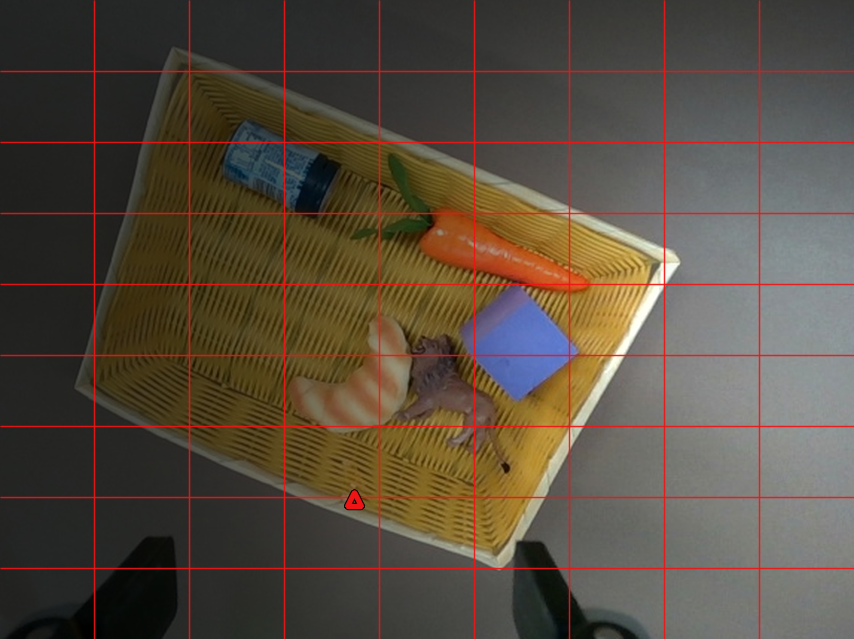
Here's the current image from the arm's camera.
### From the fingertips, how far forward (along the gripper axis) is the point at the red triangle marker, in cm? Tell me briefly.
Close to 30.1 cm.

